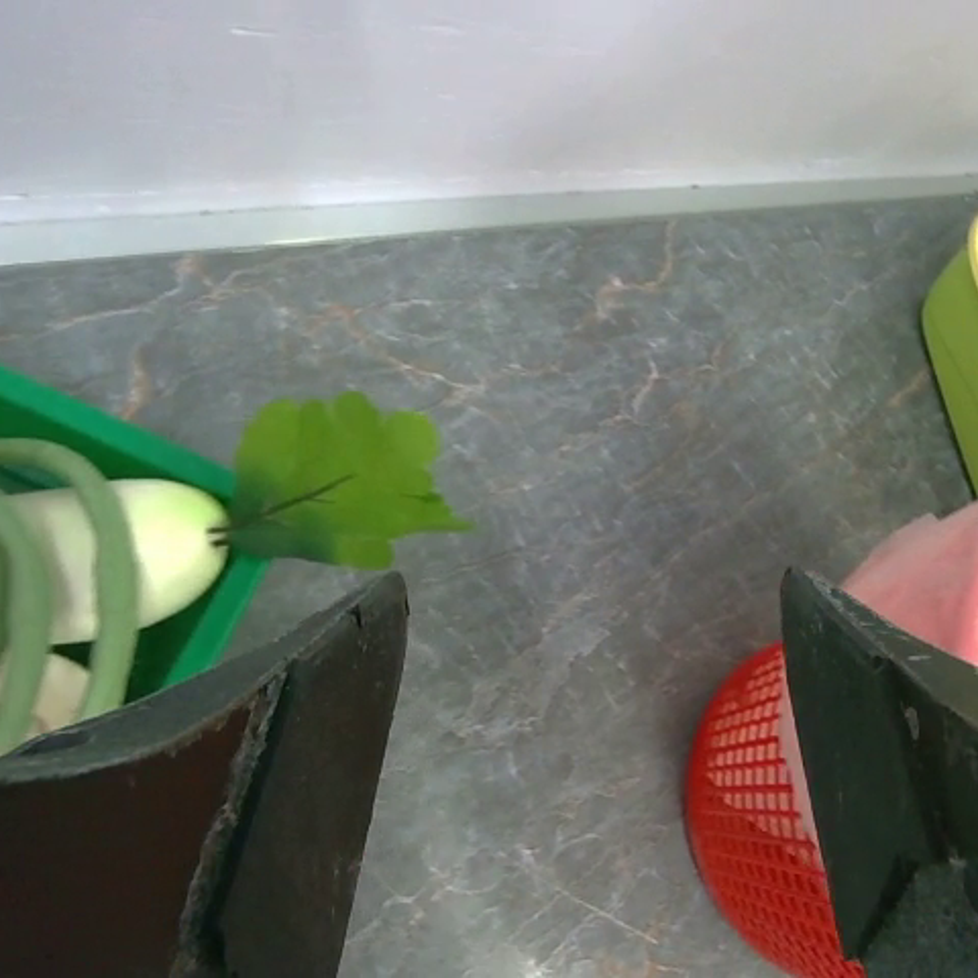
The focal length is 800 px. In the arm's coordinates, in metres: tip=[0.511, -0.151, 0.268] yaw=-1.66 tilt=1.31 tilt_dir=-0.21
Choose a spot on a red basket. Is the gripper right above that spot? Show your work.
Red basket: at (754, 783)
Where the gripper would land: (377, 740)
Gap right in the image ≈ 0.151 m
Gap up in the image ≈ -0.020 m
Image right, in the arm's axes = (cos(yaw), sin(yaw)) = (cos(-1.66), sin(-1.66)) = (-0.089, -0.996)
Image up, in the arm's axes = (-sin(yaw), cos(yaw)) = (0.996, -0.089)
Move = gap right × image right + gap up × image up = 0.151 × (-0.089, -0.996) + (-0.020) × (0.996, -0.089) = (-0.033, -0.149) m
Target = tip + move = (0.511, -0.151) + (-0.033, -0.149) = (0.478, -0.300) m
Distance to move = √((-0.033)² + (-0.149)²) = 0.153 m
Lined up (within 0.02 m)? 0.153 ≥ 0.02, so no
